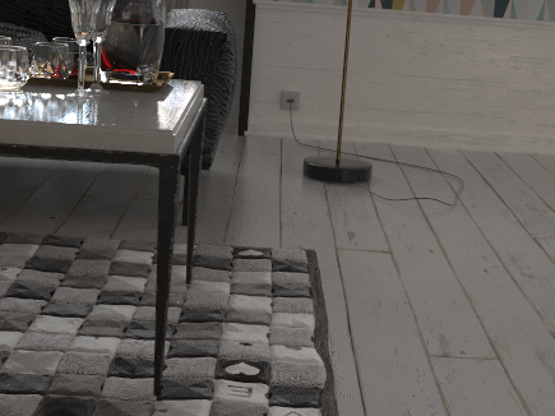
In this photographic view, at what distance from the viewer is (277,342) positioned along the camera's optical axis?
2416 millimetres

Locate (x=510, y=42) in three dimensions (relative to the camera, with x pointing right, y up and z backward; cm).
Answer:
(103, 73, -488)

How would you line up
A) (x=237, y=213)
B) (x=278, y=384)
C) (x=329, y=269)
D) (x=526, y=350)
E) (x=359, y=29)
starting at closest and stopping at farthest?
(x=278, y=384) → (x=526, y=350) → (x=329, y=269) → (x=237, y=213) → (x=359, y=29)

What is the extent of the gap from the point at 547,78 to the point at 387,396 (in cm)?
303

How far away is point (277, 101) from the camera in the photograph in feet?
16.2

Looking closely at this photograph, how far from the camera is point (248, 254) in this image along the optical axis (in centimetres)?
306

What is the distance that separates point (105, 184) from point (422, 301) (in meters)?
1.43

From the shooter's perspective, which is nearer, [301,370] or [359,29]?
[301,370]

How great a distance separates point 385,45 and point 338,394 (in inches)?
114

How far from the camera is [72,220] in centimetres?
338

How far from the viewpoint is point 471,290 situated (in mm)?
2925

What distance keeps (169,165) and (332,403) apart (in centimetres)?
54

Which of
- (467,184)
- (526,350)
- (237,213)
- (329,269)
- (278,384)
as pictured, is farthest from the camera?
(467,184)

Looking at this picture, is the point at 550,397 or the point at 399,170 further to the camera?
the point at 399,170

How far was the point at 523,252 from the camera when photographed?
10.9 feet

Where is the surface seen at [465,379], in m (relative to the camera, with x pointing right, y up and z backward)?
(0.38, -0.35, -2.32)

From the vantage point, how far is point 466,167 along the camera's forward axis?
455 cm

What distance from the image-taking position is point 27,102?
220 centimetres

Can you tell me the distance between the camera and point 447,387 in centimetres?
228

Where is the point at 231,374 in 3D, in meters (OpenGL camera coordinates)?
(-0.09, -0.32, -2.22)

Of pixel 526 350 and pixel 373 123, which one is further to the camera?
pixel 373 123

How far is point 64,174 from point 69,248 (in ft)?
3.24

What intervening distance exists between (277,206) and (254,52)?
138 cm
